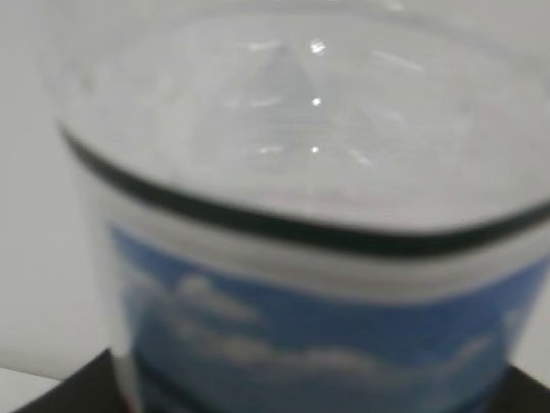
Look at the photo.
**Question:** From the camera, how far is the point at 543,363? Give it in cm. A rough figure will do. Say it as you would aloud.
**Answer:** thirty-two centimetres

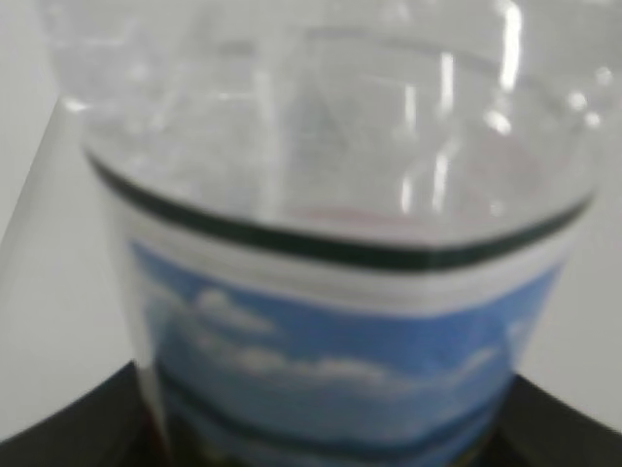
**Question:** From the camera, how far is the point at 49,404? Give it in cm. A rough figure will do. Say it as you would aloud.
**Answer:** thirty-four centimetres

